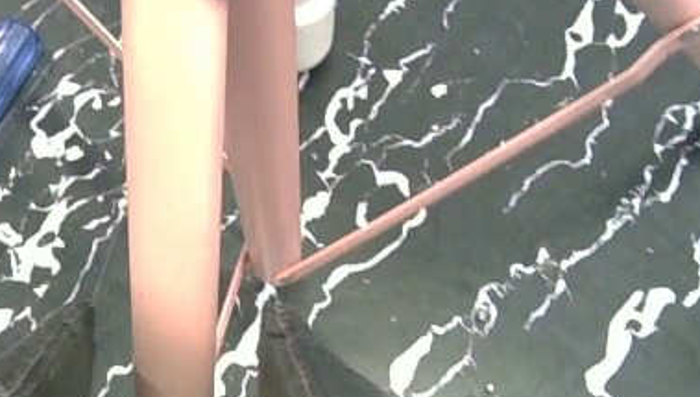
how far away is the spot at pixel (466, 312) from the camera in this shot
12.9 inches
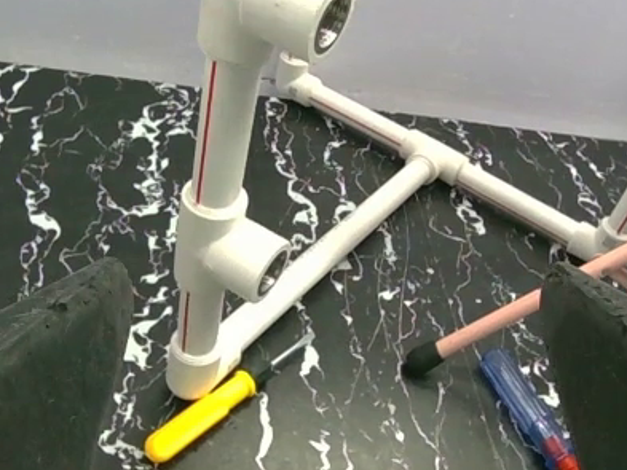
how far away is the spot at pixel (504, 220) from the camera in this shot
27.0 inches
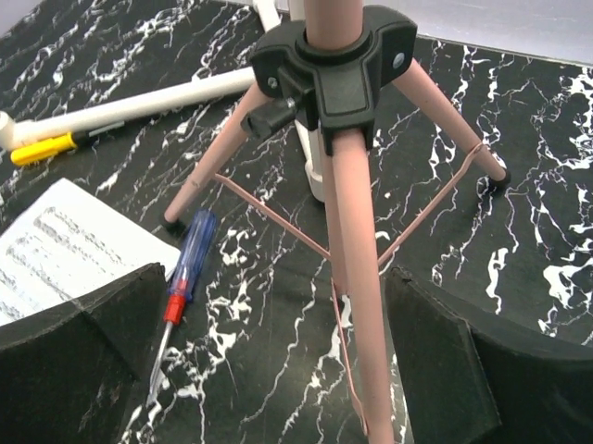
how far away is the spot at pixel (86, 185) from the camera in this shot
18.8 inches
